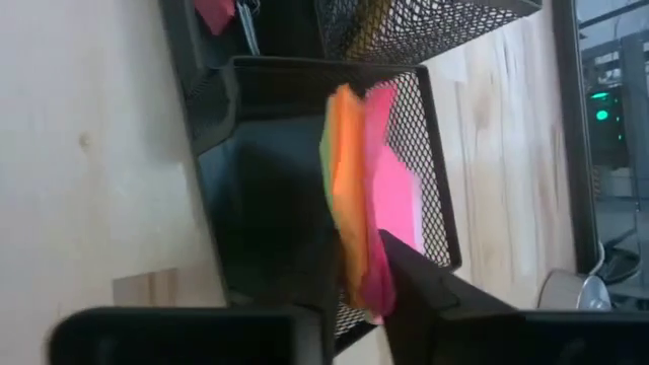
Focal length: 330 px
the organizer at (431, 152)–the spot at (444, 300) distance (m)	0.11
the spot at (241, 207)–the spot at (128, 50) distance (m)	0.08
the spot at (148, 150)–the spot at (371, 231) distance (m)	0.10
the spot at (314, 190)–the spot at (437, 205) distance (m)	0.06
